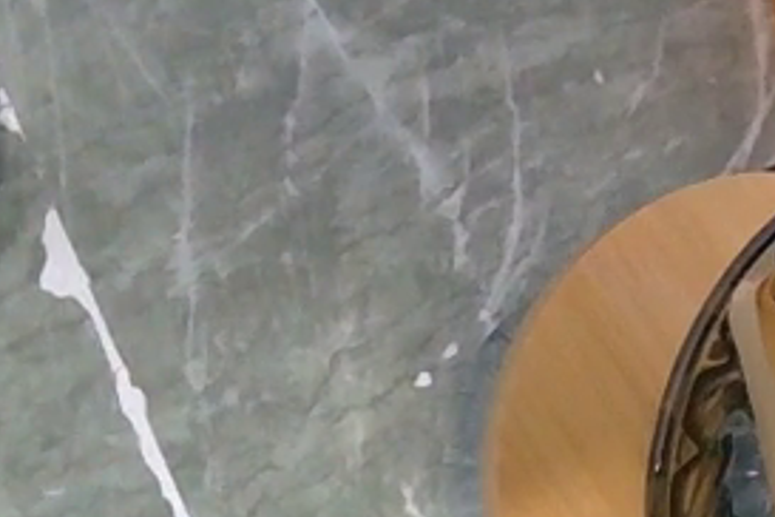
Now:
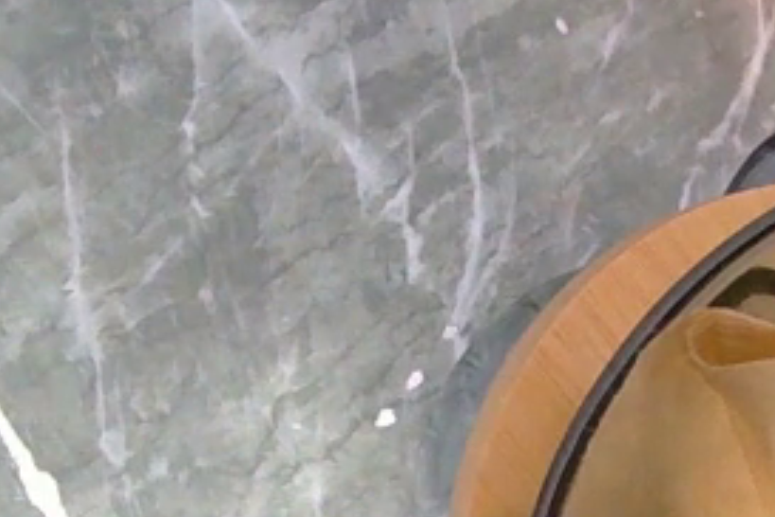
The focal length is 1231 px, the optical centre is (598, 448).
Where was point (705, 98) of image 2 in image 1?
[711, 149]
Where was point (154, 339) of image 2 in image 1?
[240, 289]
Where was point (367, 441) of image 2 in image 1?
[405, 397]
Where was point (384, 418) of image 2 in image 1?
[422, 380]
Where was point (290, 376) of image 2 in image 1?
[349, 334]
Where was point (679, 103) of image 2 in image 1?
[689, 151]
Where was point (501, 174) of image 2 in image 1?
[538, 190]
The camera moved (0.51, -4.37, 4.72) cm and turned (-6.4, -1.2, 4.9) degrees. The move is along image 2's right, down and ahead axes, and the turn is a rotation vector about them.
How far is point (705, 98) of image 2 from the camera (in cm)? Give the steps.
Match in image 1: (711, 149)
Lens distortion: small
Without the rotation = (711, 149) rotated by (6.4, 1.2, -4.9) degrees = (708, -12)
Disparity in y = -12 − 98 = -110 px
Pixels from centre = -12 − 448 = -460 px
Depth = (focal length × move down − pixels from centre × move ahead) ÷ disparity = (1231 × (-4.37) − (-460) × 4.72) ÷ (-110) = (-5379.47 − (-2171.2)) ÷ (-110) = -3208.27 ÷ (-110) = 29.2 cm
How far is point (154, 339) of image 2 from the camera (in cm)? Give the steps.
Match in image 1: (240, 289)
Lens distortion: small
Without the rotation = (240, 289) rotated by (6.4, 1.2, -4.9) degrees = (243, 179)
Disparity in y = 179 − 339 = -160 px
Pixels from centre = 179 − 448 = -269 px
Depth = (focal length × move down − pixels from centre × move ahead) ÷ disparity = (1231 × (-4.37) − (-269) × 4.72) ÷ (-160) = (-5379.47 − (-1269.68)) ÷ (-160) = -4109.79 ÷ (-160) = 25.7 cm
